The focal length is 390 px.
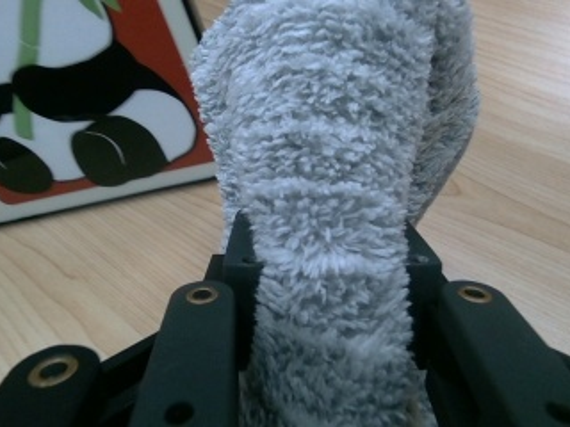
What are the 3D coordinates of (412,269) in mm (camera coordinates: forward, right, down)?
(76, 25, 11)

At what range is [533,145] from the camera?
20.7 centimetres

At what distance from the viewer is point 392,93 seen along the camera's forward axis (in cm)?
7.3

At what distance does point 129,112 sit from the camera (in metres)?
0.200

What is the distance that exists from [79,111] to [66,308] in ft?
0.374

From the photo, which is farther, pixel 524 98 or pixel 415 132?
pixel 524 98

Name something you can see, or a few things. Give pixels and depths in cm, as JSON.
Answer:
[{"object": "cloth", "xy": [333, 161], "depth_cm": 7.2}, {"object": "panda board", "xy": [41, 107], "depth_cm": 19.6}]

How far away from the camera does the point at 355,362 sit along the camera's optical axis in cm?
6.9

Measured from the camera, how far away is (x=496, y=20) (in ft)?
0.801

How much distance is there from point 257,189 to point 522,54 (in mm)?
231

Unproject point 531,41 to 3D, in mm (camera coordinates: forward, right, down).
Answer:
(232, 149, -104)

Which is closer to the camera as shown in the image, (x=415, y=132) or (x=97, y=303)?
(x=415, y=132)

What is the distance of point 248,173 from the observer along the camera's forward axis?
3.11 inches

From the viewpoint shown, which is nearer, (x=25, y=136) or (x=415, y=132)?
(x=415, y=132)

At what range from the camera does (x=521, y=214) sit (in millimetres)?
194

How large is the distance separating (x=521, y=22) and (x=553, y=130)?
8.1 centimetres

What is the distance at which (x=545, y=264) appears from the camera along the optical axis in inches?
7.19

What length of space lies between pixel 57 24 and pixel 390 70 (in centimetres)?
16.1
